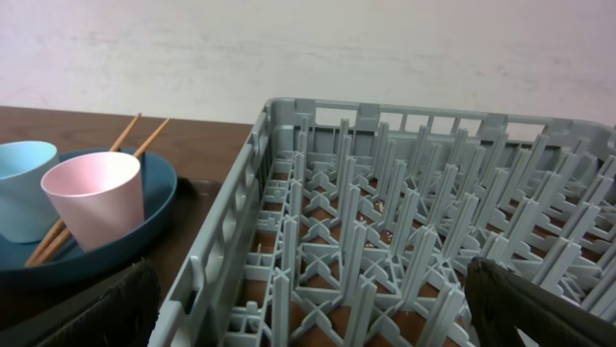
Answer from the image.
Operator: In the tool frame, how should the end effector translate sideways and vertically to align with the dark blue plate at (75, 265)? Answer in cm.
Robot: 18.6 centimetres to the left; 10.1 centimetres down
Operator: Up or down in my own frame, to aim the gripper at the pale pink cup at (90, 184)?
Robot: Down
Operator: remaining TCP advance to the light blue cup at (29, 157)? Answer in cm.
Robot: Approx. 21.7 centimetres
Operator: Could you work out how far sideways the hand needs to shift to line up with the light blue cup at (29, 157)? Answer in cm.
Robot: 28.1 centimetres to the left
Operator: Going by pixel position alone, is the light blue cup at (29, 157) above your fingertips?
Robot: Yes
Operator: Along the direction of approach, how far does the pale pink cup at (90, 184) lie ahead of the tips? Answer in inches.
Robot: Approx. 7.7 inches
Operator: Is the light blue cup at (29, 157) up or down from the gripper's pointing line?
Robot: Down
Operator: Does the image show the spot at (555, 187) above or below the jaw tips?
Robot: Above
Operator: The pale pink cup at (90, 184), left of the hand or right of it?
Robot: Left
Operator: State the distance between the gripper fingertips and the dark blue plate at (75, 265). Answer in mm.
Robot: Approx. 245 millimetres
